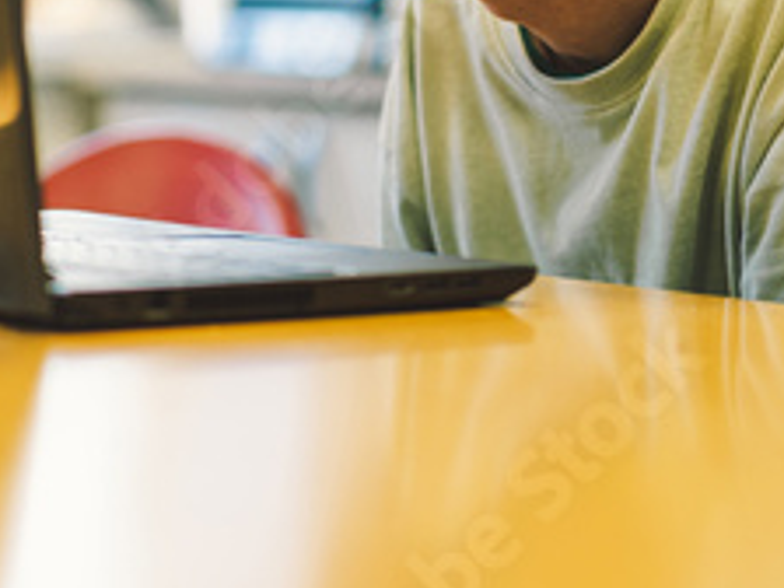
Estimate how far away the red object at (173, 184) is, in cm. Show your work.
Edges: (41, 180), (300, 212)
Physical span ≈ 34.2 cm
Span in pixels = √((300 - 41)² + (212 - 180)²) = 261 px
Focal length ≈ 1860 px
Depth = focal length × physical span / span in pixels = 1860 × 34.2 / 261 = 243.7 cm
